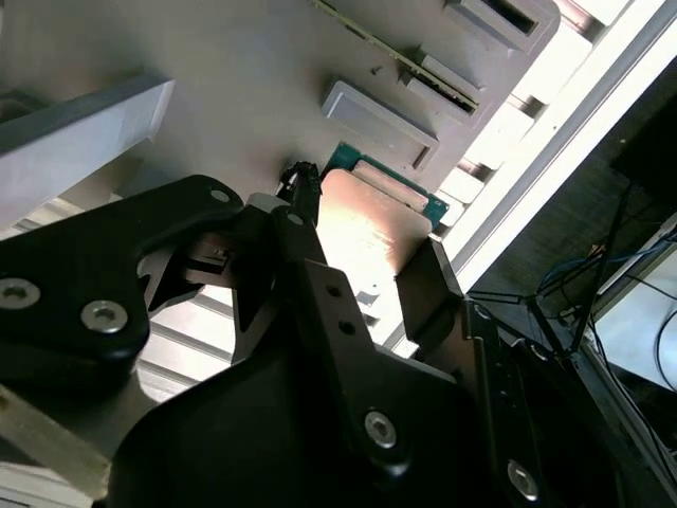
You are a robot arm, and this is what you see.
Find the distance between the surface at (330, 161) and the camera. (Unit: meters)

0.144 m

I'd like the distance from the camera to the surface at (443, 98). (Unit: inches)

7.1 in

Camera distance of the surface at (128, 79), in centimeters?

20.2 cm

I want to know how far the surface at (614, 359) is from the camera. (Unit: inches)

50.1 in

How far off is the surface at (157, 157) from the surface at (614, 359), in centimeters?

146.6 cm

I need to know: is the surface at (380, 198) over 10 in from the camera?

No

